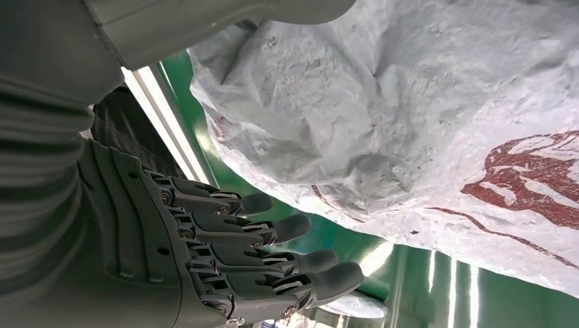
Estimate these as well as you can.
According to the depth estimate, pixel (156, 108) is two hundred ninety-two millimetres from the camera.
